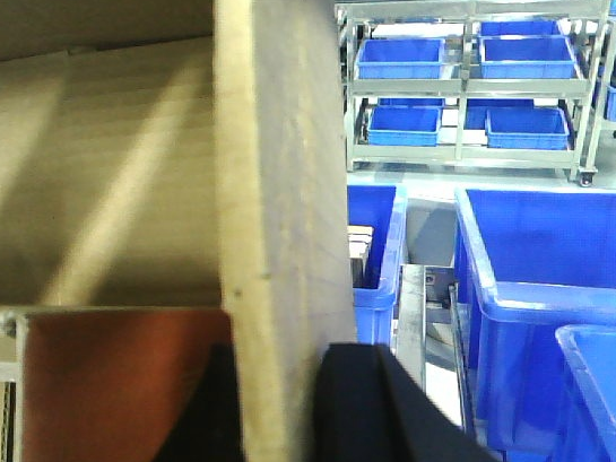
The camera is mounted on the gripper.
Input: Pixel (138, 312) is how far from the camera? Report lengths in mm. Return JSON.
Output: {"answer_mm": 152}
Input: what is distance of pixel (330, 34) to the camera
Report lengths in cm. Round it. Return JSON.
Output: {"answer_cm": 16}
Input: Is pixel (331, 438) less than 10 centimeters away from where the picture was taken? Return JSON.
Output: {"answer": true}
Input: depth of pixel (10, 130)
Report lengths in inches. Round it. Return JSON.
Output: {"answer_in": 12}
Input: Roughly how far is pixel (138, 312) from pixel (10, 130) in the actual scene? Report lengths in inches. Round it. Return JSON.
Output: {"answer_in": 9}
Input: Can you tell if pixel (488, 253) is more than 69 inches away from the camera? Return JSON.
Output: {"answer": false}
